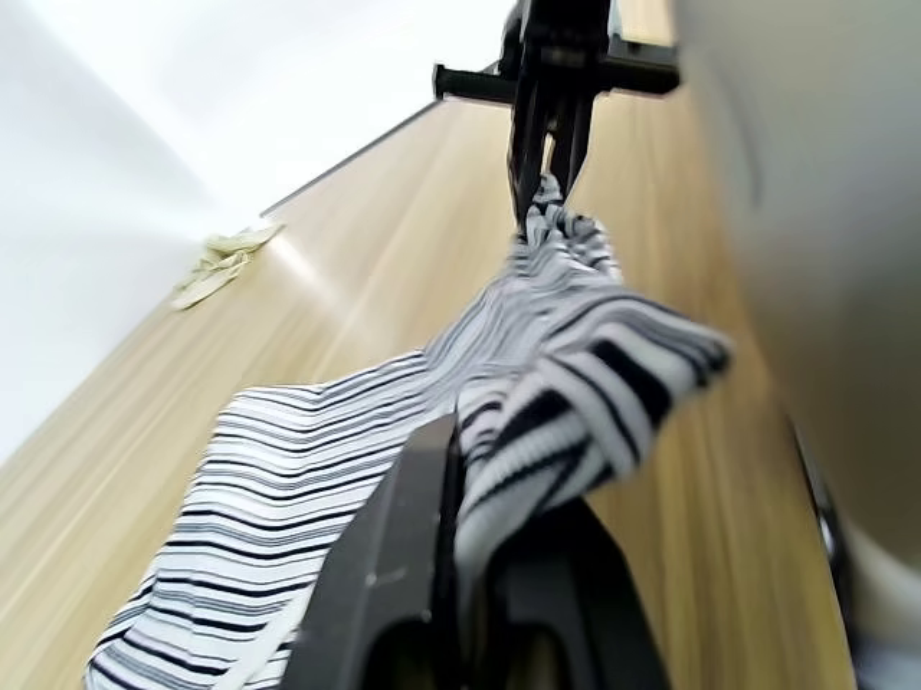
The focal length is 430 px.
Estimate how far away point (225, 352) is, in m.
0.49
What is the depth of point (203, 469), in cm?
29.3
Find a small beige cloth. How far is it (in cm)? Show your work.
Location: (228, 252)
Edges: (175, 308), (248, 228)
Apparent size = √((248 - 175)² + (308 - 228)²) = 108 px
Real size ≈ 20.6 cm
Distance from the camera = focal length × real size / apparent size = 430 × 20.6 / 108 = 82.0 cm
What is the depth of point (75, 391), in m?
0.67
